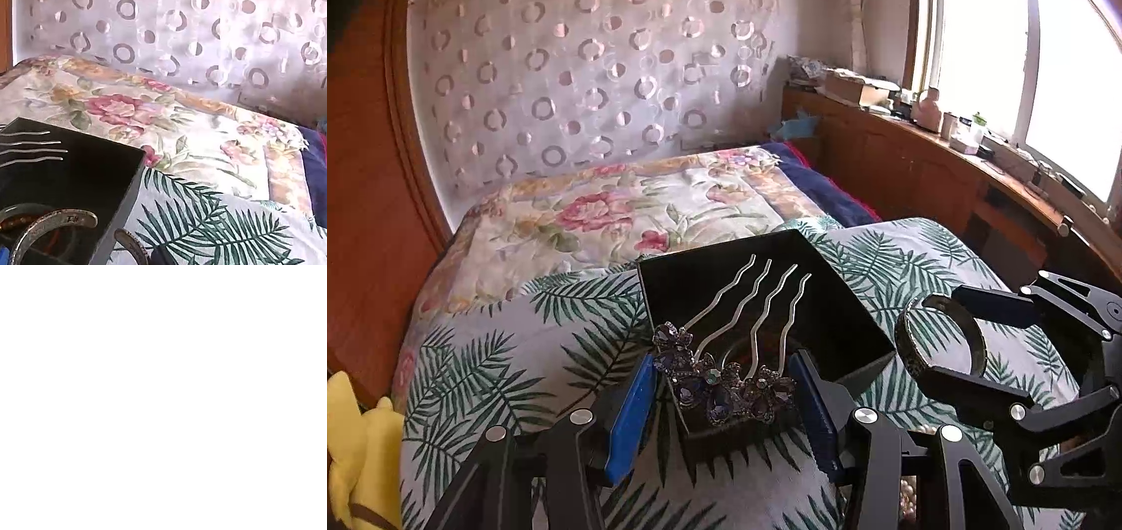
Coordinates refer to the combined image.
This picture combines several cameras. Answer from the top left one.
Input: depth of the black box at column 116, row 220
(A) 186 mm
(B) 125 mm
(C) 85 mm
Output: (A)
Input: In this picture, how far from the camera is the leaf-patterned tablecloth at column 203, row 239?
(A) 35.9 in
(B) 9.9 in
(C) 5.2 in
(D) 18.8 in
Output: (B)
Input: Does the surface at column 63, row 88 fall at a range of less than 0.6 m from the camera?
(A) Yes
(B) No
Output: (B)
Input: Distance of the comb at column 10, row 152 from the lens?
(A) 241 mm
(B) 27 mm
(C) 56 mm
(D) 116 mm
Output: (A)
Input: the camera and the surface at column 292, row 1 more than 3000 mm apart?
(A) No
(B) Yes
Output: (A)
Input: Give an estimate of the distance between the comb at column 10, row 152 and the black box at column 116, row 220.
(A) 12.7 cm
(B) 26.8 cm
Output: (A)
